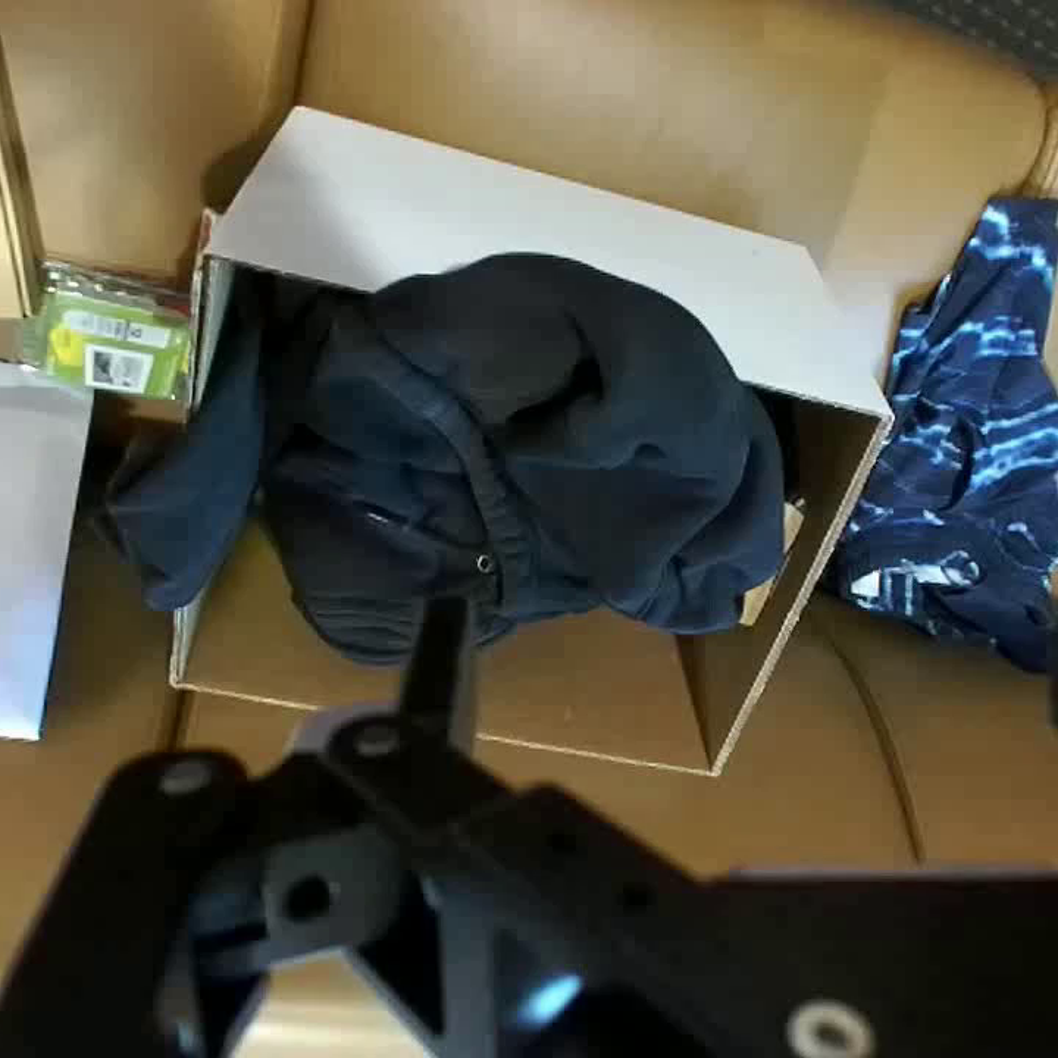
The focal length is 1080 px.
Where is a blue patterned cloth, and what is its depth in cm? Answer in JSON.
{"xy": [952, 545], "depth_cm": 102.7}
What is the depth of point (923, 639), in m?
1.09
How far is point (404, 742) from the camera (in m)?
0.12
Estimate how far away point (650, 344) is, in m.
0.52
